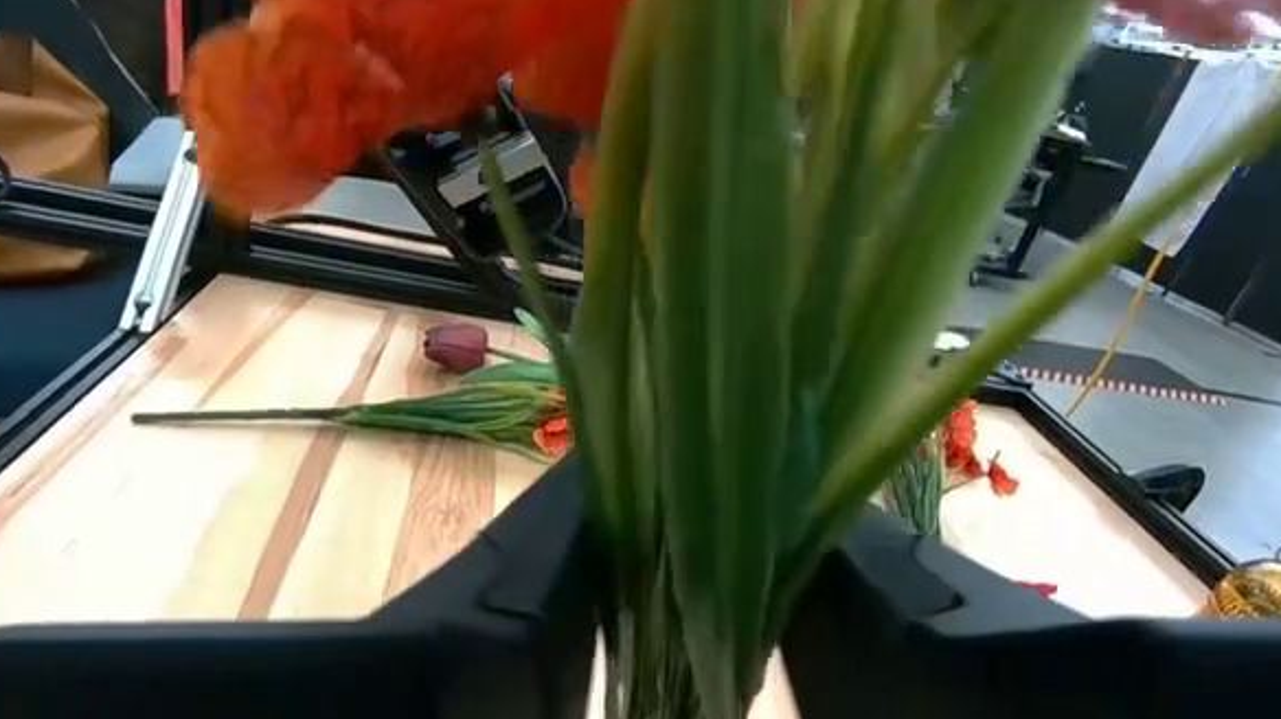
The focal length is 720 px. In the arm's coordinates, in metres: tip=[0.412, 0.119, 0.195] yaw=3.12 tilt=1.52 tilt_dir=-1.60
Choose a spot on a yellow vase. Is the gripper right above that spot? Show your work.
Yellow vase: at (1255, 592)
Where the gripper would land: below the image
Offset right in the image ~ 0.311 m
Offset up in the image ~ 0.165 m
Image right, in the arm's axes = (cos(yaw), sin(yaw)) = (cos(3.12), sin(3.12)) = (-1.000, 0.022)
Image up, in the arm's axes = (-sin(yaw), cos(yaw)) = (-0.022, -1.000)
Move = offset right * image right + offset up * image up = 0.311 * (-1.000, 0.022) + 0.165 * (-0.022, -1.000) = (-0.315, -0.158) m
New position = tip + move = (0.412, 0.119) + (-0.315, -0.158) = (0.097, -0.039) m
Length of the move = sqrt((-0.315)**2 + (-0.158)**2) = 0.352 m
Lined up (within 0.02 m)? 0.352 >= 0.02, so no
